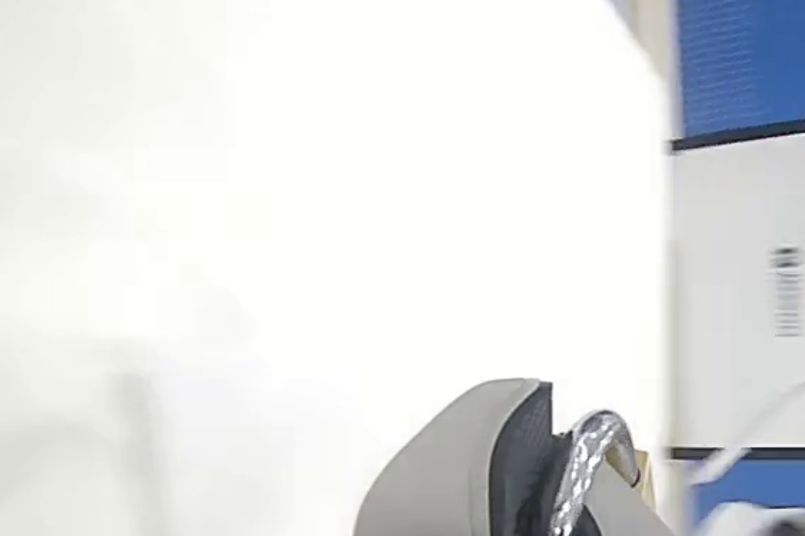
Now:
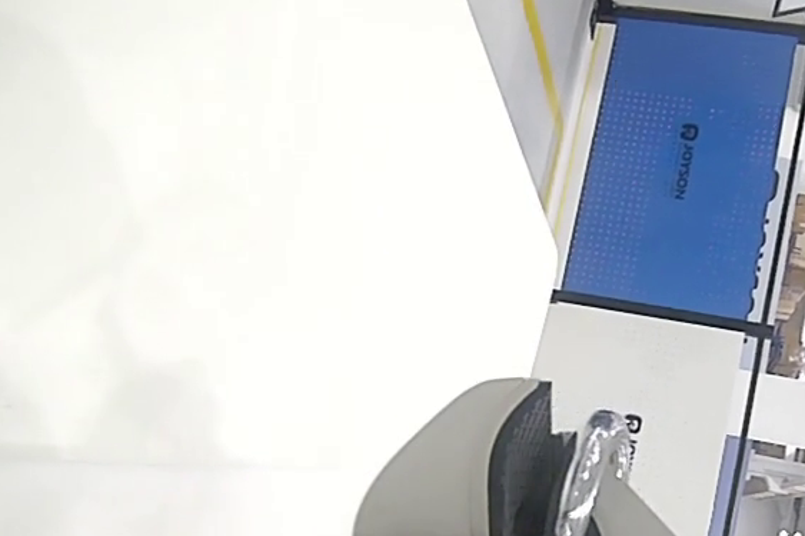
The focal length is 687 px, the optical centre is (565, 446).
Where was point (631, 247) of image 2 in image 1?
[744, 66]
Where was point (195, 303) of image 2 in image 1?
[343, 212]
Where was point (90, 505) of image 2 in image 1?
[316, 402]
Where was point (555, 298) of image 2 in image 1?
[675, 148]
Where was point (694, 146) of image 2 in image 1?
out of view
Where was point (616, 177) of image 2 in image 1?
out of view
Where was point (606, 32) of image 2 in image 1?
out of view
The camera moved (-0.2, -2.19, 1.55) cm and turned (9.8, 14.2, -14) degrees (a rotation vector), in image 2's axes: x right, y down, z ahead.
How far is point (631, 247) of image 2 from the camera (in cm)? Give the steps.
Same point in image 1: (744, 66)
Lens distortion: small
Without the rotation = (744, 66) rotated by (-9.8, -14.2, 14) degrees = (628, 247)
Parallax in x = 628 - 631 = -3 px, too small to triangulate
Depth ~ 336.4 cm
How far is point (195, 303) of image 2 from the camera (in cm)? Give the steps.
Same point in image 1: (343, 212)
Lens distortion: small
Without the rotation = (343, 212) rotated by (-9.8, -14.2, 14) degrees = (209, 249)
Parallax in y = 249 - 303 = -54 px
Pixels from centre = 249 - 446 = -197 px
Depth = (focal length * move down - pixels from centre * move ahead) / parallax = (687 * (-2.19) - (-197) * 1.55) / (-54) = (-1504.53 - (-305.35)) / (-54) = -1199.18 / (-54) = 22.2 cm
